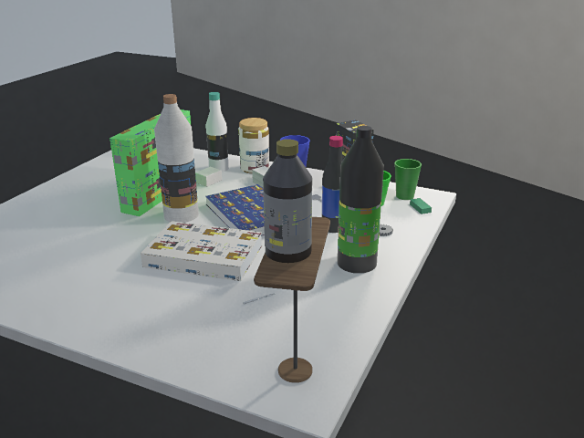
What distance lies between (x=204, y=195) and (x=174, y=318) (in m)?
0.557

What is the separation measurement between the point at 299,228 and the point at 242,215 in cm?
65.3

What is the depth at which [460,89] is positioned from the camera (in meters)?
3.875

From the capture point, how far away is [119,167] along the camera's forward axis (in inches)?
58.49

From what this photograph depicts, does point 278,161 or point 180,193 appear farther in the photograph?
point 180,193

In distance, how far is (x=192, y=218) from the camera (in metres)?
1.510

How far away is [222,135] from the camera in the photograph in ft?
5.714

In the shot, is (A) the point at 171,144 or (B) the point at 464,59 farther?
(B) the point at 464,59

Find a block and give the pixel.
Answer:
[208, 176]

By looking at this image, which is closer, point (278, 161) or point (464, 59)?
point (278, 161)

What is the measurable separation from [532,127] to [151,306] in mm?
3042

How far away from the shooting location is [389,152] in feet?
13.767

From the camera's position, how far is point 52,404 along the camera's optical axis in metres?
2.067

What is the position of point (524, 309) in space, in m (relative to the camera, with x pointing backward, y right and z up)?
(-2.547, 0.986, -0.385)

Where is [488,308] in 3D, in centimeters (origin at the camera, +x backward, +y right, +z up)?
(-255.4, 83.7, -38.2)

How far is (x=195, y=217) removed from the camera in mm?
1521

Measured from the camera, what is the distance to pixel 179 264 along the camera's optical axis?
50.57 inches

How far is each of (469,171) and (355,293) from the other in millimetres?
2903
